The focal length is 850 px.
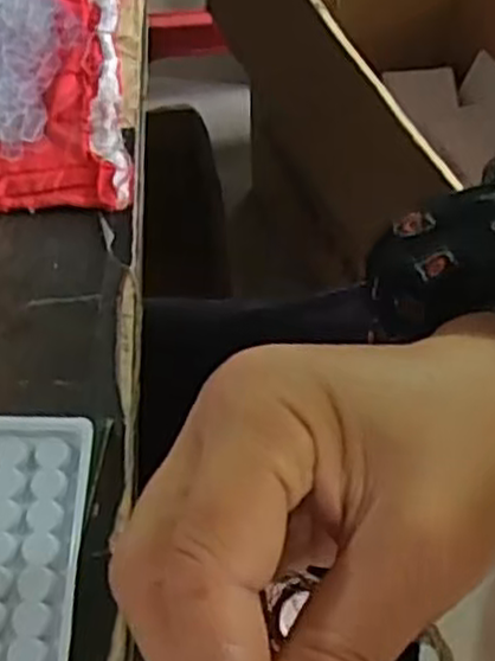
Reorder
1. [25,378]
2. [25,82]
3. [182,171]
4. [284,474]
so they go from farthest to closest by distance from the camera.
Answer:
[182,171] → [25,82] → [25,378] → [284,474]

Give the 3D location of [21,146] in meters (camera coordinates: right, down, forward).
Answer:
(-0.103, -0.084, 0.379)

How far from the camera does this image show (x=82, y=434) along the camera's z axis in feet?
1.071

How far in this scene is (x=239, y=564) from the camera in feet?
0.566

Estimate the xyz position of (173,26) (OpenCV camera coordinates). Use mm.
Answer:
(-103, -422, 1151)

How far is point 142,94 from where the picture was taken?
1.336 ft

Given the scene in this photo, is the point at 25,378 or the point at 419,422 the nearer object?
the point at 419,422

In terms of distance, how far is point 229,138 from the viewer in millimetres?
1213

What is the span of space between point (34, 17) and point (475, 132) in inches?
30.71

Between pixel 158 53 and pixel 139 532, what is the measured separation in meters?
1.108

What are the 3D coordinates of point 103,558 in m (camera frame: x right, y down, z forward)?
(-0.053, 0.082, 0.314)

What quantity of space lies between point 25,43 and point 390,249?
23.8cm

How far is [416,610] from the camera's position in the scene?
184 millimetres

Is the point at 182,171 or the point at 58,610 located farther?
the point at 182,171

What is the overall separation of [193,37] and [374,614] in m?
1.095

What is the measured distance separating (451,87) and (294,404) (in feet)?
3.246

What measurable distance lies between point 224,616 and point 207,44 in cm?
111.1

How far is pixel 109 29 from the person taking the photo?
1.346 feet

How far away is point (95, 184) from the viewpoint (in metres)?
0.370

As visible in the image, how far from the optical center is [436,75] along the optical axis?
1082mm

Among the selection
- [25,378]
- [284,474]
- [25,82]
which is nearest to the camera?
[284,474]

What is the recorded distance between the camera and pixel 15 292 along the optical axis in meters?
0.357

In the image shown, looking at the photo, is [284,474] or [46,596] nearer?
[284,474]
